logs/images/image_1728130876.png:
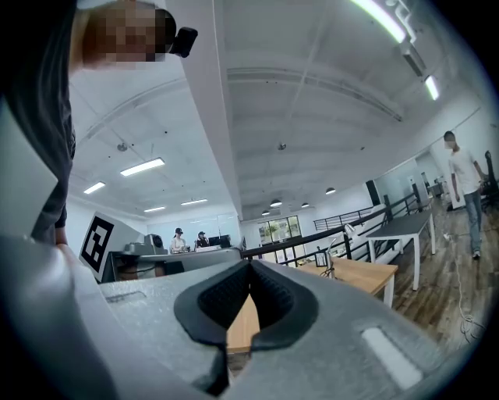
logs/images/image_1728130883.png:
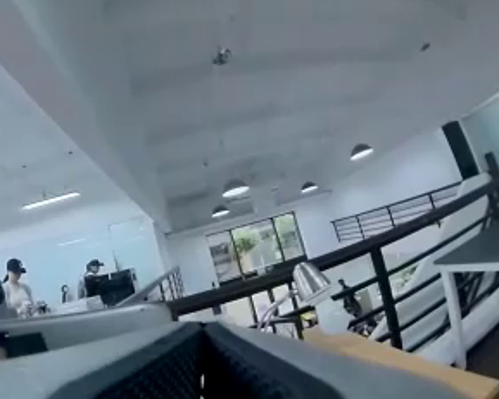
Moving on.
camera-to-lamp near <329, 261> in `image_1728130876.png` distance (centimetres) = 60
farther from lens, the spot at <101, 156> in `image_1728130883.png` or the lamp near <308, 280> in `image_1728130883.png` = spot at <101, 156> in `image_1728130883.png`
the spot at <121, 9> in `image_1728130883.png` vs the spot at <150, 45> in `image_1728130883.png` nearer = spot at <121, 9> in `image_1728130883.png`
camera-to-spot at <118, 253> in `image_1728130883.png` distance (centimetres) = 504
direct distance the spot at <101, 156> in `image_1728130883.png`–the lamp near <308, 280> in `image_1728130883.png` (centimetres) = 200
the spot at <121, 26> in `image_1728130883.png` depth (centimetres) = 221
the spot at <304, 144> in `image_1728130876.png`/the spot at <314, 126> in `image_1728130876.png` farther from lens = spot at <304, 144> in `image_1728130876.png`
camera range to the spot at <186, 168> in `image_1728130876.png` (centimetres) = 373
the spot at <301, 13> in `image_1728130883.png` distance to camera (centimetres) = 288
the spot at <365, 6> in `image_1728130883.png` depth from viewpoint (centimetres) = 299
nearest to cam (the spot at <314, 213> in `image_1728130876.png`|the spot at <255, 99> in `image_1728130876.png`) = spot at <255, 99> in `image_1728130876.png`
